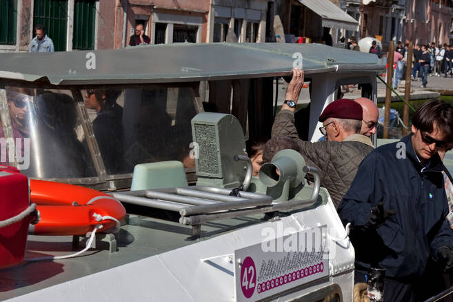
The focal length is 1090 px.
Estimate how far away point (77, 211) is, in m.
3.734
